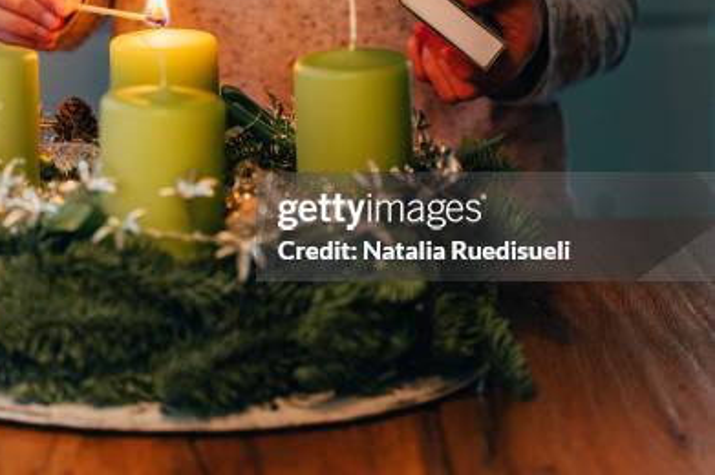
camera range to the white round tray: 1.31 m
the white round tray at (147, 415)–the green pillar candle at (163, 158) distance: 0.14 m
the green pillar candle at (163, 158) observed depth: 1.33 m
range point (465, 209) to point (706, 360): 0.17 m
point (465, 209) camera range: 1.43 m
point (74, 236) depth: 1.34 m
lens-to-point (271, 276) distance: 1.32 m
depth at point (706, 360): 1.42 m
